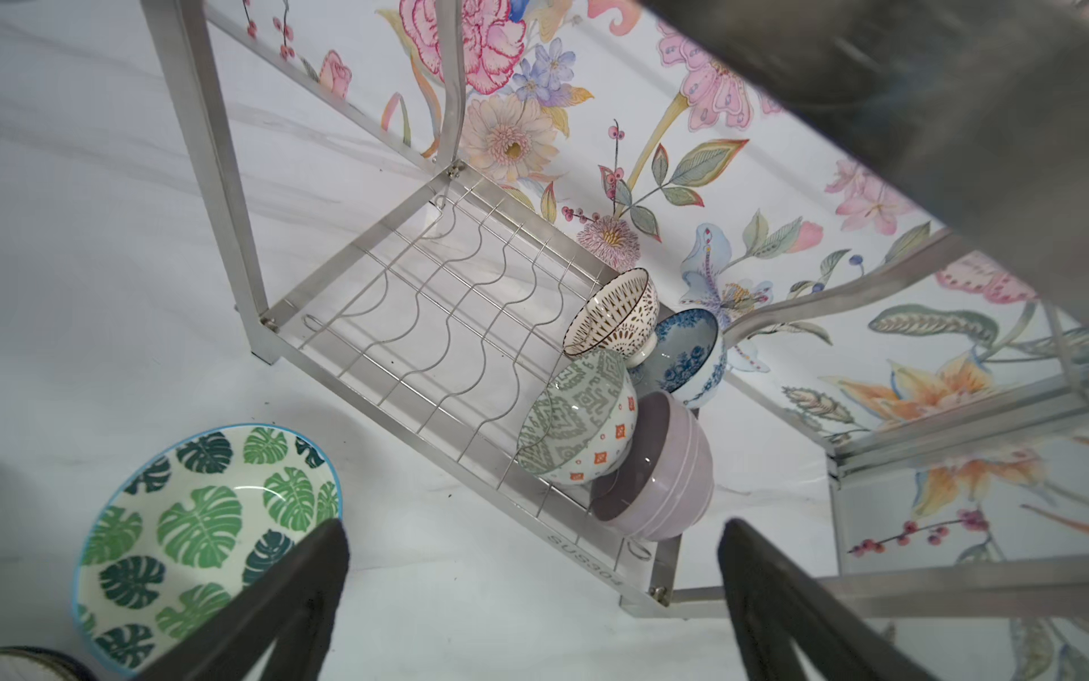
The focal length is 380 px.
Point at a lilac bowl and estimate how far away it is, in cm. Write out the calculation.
Location: (652, 500)
Edge pixels: (627, 535), (694, 416)
Size in pixels = sqrt((694 - 627)^2 + (535 - 416)^2) = 137 px
True size: about 9.4 cm
Depth = focal length * true size / size in pixels = 380 * 9.4 / 137 = 26.1 cm
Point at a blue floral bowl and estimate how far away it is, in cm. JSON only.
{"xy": [689, 336], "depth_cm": 42.5}
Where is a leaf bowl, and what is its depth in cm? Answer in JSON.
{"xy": [217, 507], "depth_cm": 26.1}
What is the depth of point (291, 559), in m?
0.077
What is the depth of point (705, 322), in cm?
39.4
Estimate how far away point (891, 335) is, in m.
0.463
